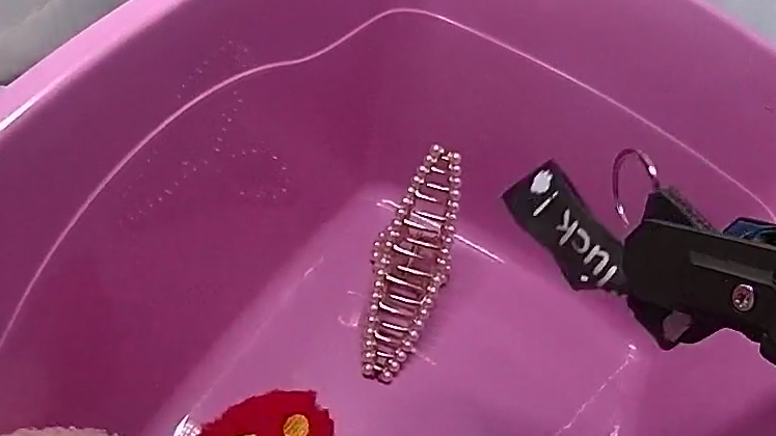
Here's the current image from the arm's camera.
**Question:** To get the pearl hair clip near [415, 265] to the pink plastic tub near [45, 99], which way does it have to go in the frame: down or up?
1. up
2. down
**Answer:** 1.

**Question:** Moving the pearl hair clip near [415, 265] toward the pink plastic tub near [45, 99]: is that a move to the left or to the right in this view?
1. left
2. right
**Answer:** 1.

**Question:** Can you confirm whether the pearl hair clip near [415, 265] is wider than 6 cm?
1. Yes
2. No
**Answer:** 2.

